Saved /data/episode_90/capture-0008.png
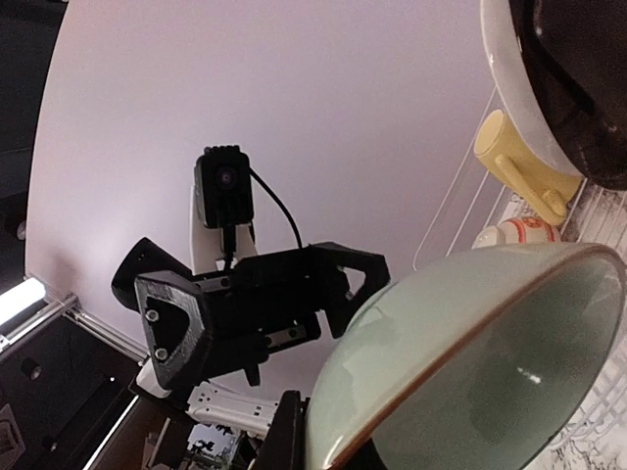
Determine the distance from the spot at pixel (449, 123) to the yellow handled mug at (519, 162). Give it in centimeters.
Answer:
24.9 cm.
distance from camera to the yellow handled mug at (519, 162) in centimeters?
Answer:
26.6 cm.
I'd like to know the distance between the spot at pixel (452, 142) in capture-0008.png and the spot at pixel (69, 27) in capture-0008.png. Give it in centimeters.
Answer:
78.1 cm.
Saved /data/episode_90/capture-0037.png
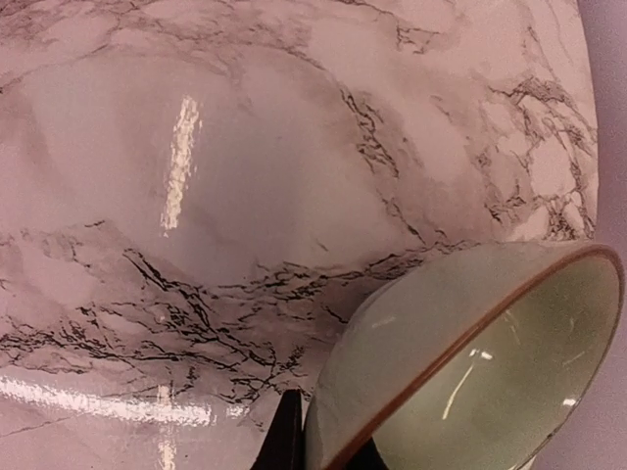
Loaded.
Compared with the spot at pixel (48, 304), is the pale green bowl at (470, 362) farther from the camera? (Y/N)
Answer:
Y.
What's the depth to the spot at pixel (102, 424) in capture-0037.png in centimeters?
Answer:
10.8 cm.
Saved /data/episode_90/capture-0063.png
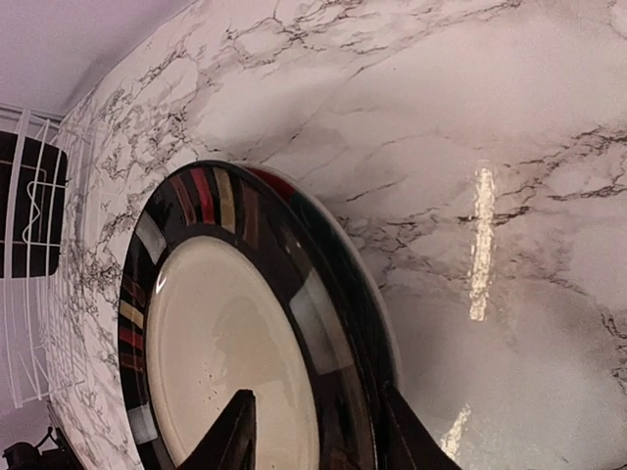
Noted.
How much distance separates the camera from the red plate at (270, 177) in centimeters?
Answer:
12.5 cm.
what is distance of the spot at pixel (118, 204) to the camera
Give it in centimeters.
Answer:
32.7 cm.
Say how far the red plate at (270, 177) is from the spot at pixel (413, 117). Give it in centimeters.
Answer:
7.4 cm.
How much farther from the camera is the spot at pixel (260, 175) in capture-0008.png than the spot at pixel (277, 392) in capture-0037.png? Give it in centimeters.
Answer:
42.0 cm.
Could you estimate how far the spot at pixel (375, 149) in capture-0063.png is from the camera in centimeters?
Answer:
15.6 cm.
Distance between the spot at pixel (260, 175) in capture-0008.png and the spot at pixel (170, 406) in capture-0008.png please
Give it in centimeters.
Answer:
40.9 cm.
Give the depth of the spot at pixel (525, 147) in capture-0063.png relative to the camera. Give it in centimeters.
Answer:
11.5 cm.
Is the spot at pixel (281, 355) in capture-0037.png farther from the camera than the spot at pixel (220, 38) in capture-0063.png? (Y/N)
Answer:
N.
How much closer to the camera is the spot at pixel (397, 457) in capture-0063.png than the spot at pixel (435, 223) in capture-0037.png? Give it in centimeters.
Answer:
7.8 cm.
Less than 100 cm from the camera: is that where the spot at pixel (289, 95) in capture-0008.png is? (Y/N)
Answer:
Y.
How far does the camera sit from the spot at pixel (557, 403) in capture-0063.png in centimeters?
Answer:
9.7 cm.
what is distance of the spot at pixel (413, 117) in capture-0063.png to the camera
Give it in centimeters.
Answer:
14.6 cm.
